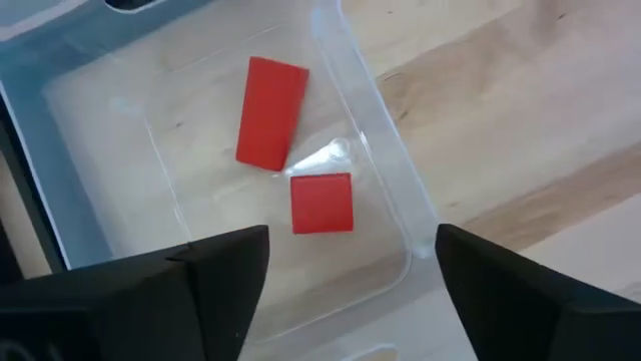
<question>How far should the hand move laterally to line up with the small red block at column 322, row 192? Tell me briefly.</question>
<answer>Should be 11 millimeters to the left.</answer>
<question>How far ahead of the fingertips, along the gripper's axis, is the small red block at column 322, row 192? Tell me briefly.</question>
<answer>Something like 65 millimeters.</answer>
